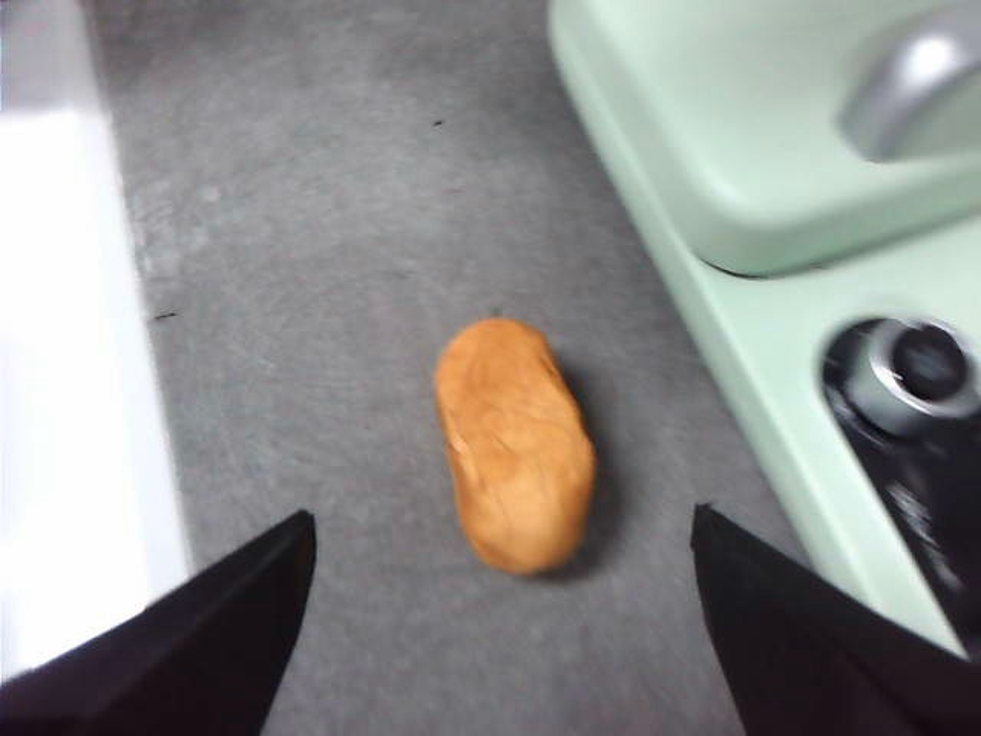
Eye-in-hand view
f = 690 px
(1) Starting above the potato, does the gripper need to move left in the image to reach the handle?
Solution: No.
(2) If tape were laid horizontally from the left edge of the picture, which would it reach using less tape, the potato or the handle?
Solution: The potato.
